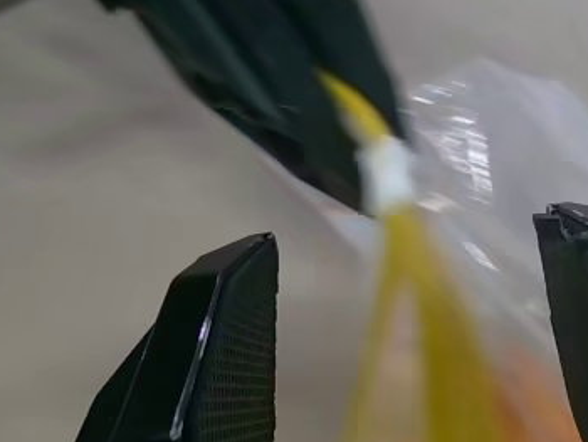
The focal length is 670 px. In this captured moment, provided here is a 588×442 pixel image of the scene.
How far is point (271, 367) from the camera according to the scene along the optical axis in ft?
0.309

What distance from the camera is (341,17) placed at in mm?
122

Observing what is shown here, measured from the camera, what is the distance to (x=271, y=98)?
0.117m

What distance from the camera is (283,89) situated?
0.117 meters

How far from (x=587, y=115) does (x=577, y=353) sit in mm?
234

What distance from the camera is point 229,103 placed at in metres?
0.122

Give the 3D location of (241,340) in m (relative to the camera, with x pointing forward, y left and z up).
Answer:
(0.081, 0.006, -0.014)

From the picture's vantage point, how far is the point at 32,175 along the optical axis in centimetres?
19.6

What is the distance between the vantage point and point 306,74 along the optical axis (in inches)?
4.67

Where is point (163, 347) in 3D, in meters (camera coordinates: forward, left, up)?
(0.072, 0.014, -0.013)

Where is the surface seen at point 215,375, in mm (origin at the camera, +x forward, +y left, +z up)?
(71, 8, -16)

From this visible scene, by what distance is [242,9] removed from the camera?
4.64 inches

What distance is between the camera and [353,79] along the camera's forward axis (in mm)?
123
